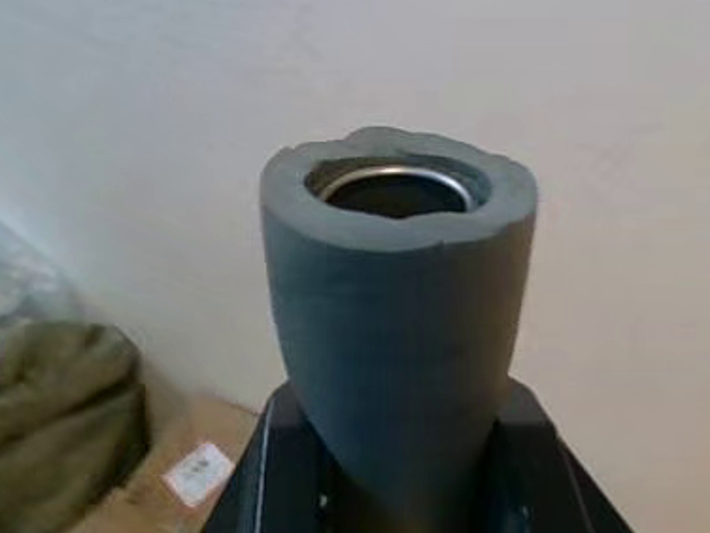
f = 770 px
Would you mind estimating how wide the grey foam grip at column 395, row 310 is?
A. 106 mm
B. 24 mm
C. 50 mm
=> B.
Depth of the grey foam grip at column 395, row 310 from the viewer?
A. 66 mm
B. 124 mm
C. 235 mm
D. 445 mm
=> A.
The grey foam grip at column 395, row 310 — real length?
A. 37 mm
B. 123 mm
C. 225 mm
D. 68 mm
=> A.
